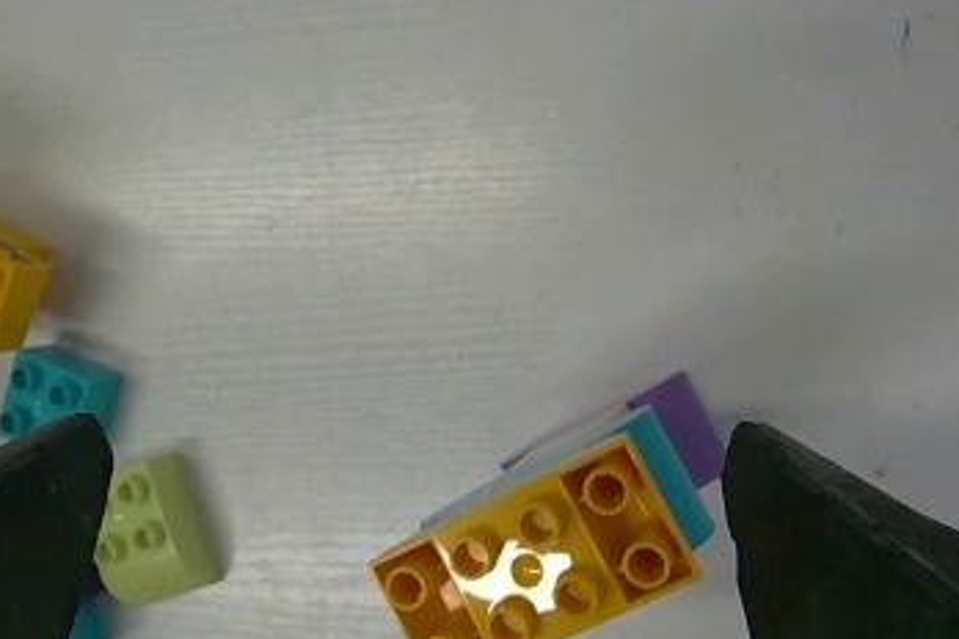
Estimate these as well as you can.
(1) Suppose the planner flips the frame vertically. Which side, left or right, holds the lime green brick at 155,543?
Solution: left
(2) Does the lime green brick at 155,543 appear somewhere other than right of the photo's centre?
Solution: yes
